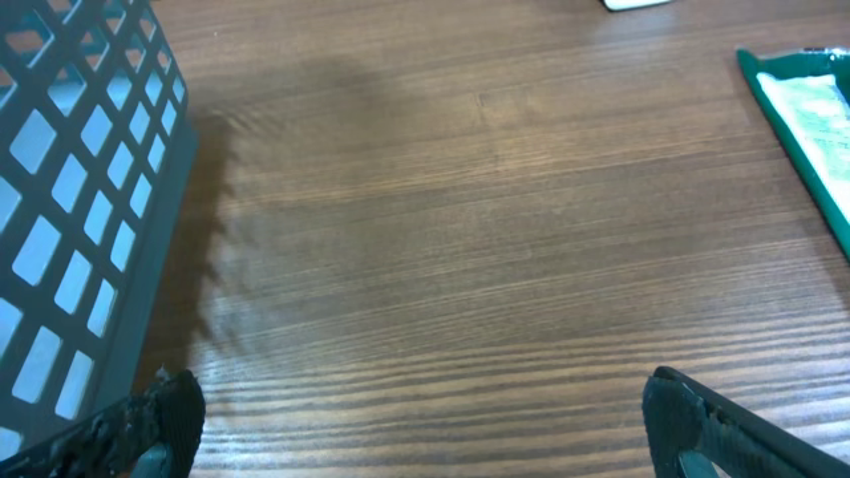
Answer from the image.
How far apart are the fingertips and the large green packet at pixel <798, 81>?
Roughly 417mm.
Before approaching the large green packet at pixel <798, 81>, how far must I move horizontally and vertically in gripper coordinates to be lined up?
Move 296mm right and 36mm up.
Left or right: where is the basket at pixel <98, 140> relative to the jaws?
I'd say left.
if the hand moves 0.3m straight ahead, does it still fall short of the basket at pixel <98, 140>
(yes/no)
No
